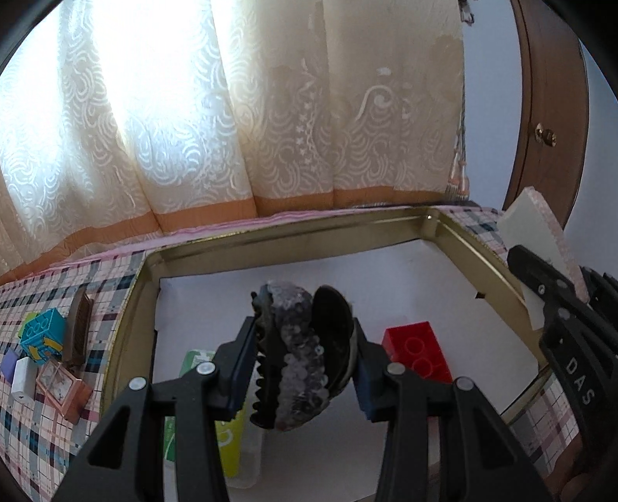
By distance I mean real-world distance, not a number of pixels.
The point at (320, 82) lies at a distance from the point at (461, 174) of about 0.329 m.
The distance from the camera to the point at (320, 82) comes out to 0.218 m.
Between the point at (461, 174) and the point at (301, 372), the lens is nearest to the point at (301, 372).
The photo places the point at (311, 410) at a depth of 0.077 m.
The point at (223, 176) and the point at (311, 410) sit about 0.262 m from each other.
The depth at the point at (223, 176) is 0.264 m.
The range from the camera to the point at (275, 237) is 0.208 m.
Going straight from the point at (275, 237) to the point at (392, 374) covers 0.159 m.
